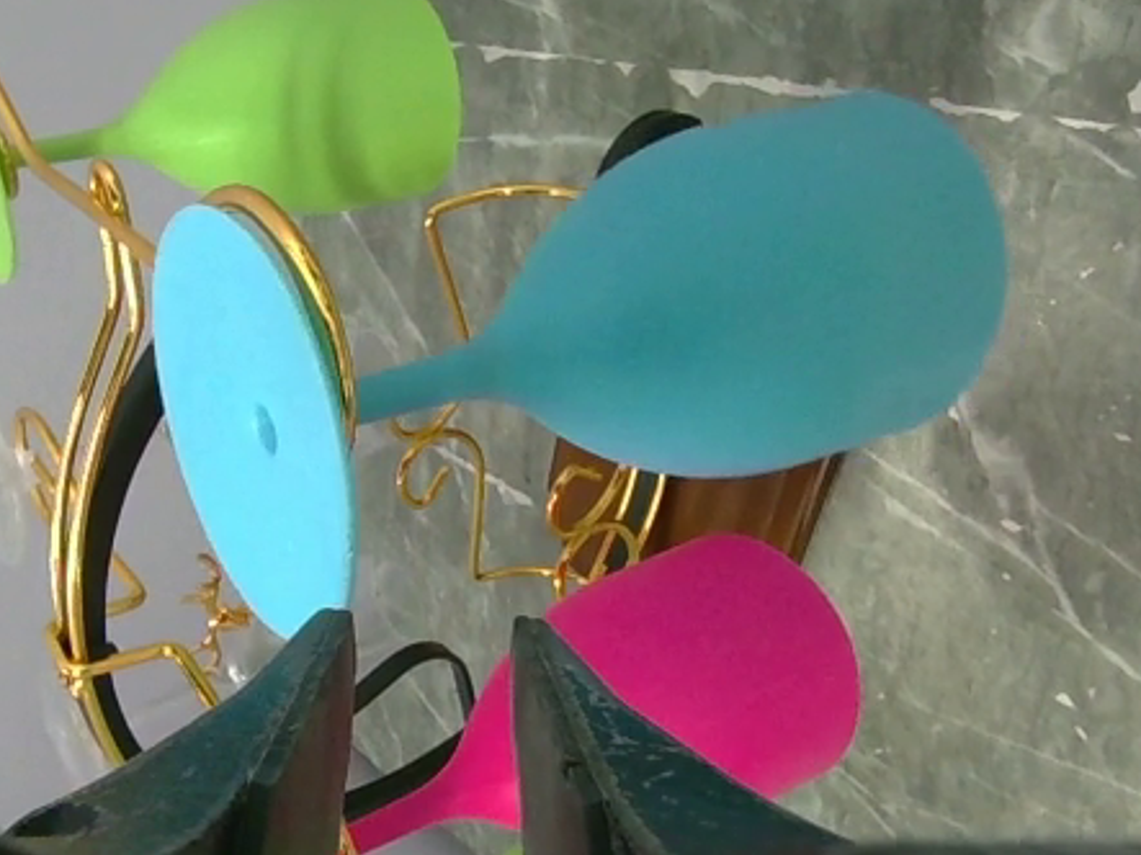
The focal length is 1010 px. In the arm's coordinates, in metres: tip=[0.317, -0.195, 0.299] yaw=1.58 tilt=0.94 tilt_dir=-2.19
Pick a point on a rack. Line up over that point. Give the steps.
Rack: at (753, 508)
Where the gripper would land: (1119, 347)
Gap right in the picture ~ -0.118 m
Gap up in the picture ~ -0.087 m
Picture right, in the arm's axes = (cos(yaw), sin(yaw)) = (cos(1.58), sin(1.58)) = (-0.009, 1.000)
Picture up, in the arm's axes = (-sin(yaw), cos(yaw)) = (-1.000, -0.009)
Move = gap right * picture right + gap up * picture up = -0.118 * (-0.009, 1.000) + (-0.087) * (-1.000, -0.009) = (0.088, -0.117) m
Goal = tip + move = (0.317, -0.195) + (0.088, -0.117) = (0.405, -0.312) m
Distance to move = sqrt(0.088**2 + (-0.117)**2) = 0.146 m
Lined up to begin with (within 0.02 m)? 0.146 >= 0.02, so no
